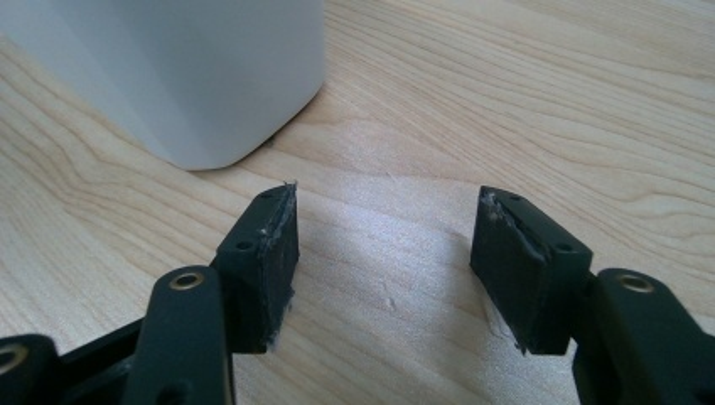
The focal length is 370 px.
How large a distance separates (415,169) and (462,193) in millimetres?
17

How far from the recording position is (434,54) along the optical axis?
152mm

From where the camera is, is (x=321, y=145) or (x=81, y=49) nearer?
(x=81, y=49)

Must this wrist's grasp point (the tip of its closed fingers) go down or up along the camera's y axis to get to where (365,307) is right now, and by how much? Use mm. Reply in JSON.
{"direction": "down", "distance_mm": 23}

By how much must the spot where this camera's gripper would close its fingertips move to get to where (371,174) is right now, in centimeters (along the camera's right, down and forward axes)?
(-0.4, -1.6, 1.0)

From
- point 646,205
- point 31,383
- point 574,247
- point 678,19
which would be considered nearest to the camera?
point 31,383

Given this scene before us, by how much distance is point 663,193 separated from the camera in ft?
0.393

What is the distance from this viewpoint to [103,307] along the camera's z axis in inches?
3.99

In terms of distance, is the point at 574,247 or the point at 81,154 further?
the point at 81,154

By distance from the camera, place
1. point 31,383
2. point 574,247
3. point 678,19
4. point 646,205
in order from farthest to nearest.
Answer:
point 678,19, point 646,205, point 574,247, point 31,383

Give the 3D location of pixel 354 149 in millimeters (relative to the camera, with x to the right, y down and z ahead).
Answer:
(-1, -18, 128)

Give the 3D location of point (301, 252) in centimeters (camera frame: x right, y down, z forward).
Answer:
(-1.7, 1.5, 11.0)

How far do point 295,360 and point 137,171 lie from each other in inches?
3.27

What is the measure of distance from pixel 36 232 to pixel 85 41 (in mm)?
70

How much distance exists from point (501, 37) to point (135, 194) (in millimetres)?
156

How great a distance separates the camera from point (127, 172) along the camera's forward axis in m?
0.123

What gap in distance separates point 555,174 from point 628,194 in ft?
0.077

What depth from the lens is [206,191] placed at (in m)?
0.119

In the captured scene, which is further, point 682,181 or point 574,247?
point 682,181

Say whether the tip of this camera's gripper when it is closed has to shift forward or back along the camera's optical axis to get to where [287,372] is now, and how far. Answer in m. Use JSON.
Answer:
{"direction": "back", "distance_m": 0.019}

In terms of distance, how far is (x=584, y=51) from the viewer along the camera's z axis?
0.154m

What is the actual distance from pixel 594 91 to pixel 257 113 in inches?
5.03

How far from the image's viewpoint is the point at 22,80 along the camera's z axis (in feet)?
0.474

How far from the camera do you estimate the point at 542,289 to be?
6.8 centimetres

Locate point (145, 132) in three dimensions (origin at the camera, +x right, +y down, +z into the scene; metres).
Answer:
(-0.062, -0.021, 0.107)

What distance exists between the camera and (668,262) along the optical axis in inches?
4.25

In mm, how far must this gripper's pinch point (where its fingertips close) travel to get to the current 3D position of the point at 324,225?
19
